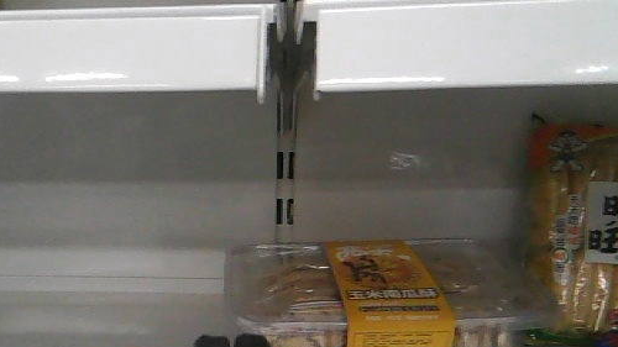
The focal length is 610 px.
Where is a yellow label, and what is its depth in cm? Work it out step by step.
Position in the image: (383, 321)
Edge pixels: (347, 329), (454, 318)
Apparent span = √((454 − 347)² + (329 − 318)²) = 108 px
True span ≈ 7.4 cm
Depth = focal length × true span ÷ apparent span = 610 × 7.4 ÷ 108 = 41.8 cm
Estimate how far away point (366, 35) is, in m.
0.21
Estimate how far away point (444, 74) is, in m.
0.21
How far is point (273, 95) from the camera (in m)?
0.58
